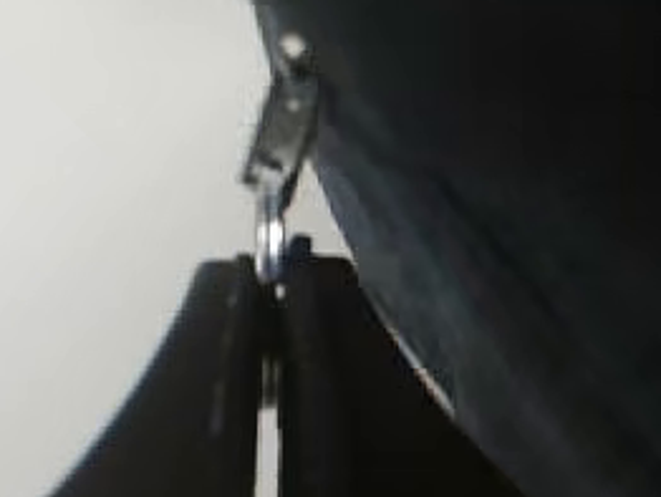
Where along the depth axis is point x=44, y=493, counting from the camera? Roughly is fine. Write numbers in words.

one hundred eighty-nine millimetres

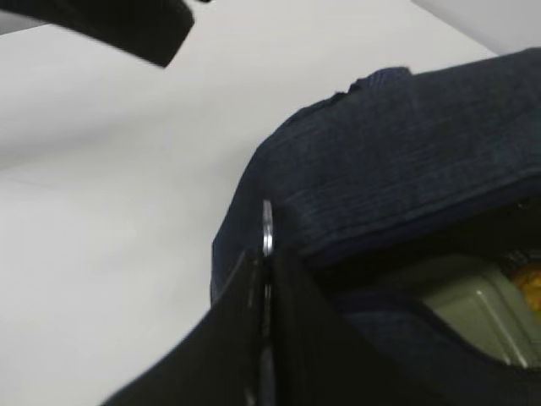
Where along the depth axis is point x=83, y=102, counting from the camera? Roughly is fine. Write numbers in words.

four hundred sixty-one millimetres

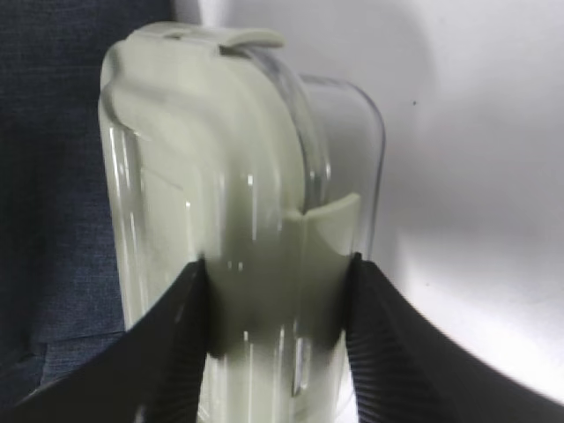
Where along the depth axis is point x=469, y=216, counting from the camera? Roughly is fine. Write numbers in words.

one hundred twenty-five millimetres

